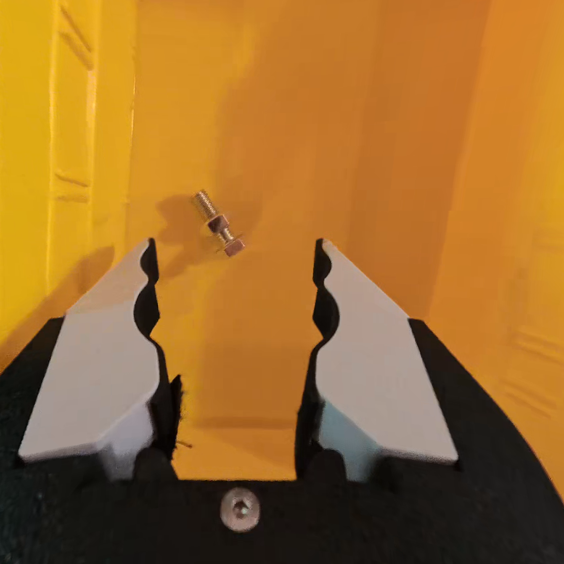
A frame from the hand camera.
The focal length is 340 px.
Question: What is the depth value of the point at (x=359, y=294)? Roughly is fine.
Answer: Approximately 0.10 m.

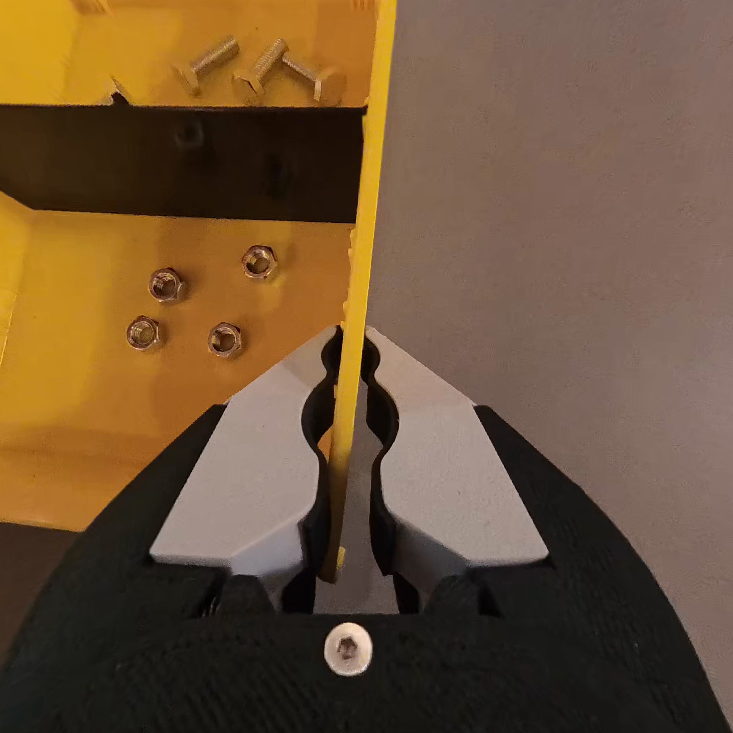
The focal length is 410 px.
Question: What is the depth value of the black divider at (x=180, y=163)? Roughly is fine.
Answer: Approximately 0.17 m.

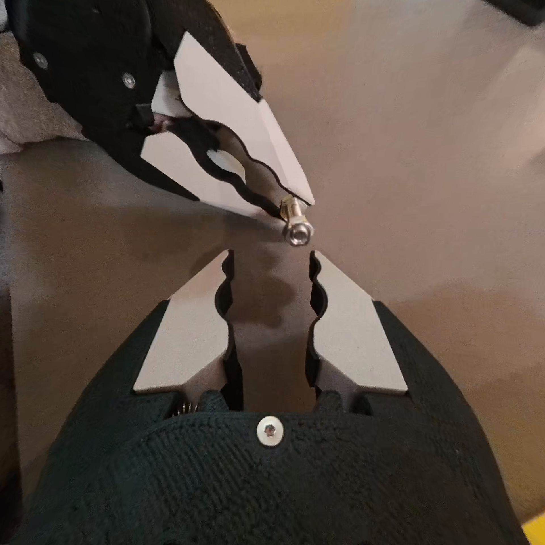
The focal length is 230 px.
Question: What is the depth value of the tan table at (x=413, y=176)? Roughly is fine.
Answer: Approximately 0.20 m.

